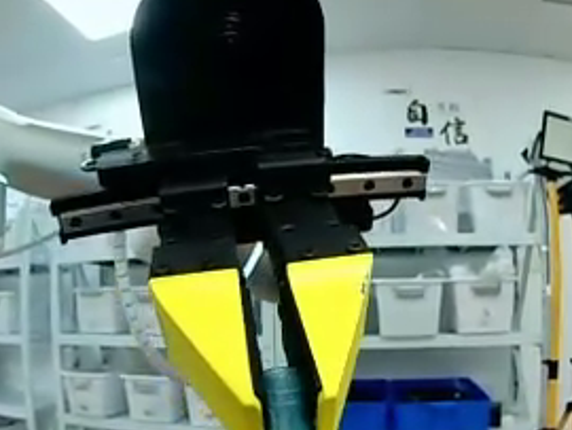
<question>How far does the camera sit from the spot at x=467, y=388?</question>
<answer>Approximately 6.2 ft.</answer>
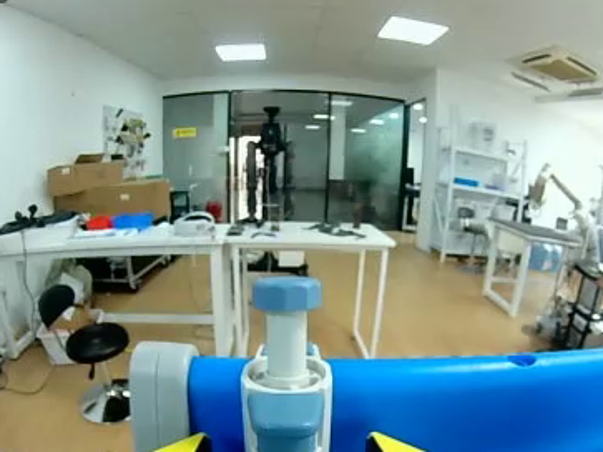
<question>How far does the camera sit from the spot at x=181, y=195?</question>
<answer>Approximately 13.5 ft.</answer>
